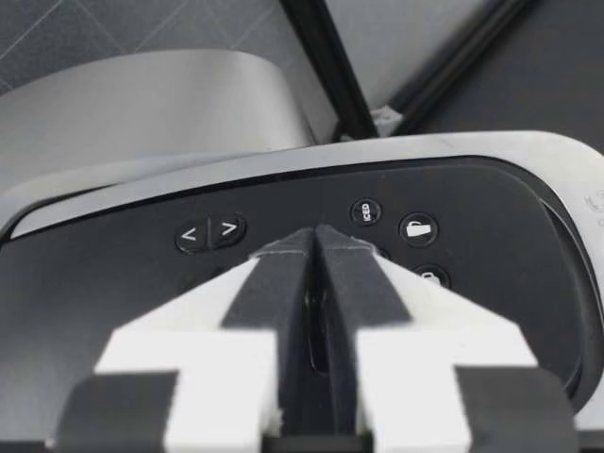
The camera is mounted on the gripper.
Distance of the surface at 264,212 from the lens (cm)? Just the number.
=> 17.5
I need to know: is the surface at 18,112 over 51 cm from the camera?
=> no
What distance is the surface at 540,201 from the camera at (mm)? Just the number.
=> 167
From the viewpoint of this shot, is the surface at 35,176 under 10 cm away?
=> no
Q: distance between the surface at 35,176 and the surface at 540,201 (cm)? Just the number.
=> 16.4
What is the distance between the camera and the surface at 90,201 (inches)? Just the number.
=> 7.7
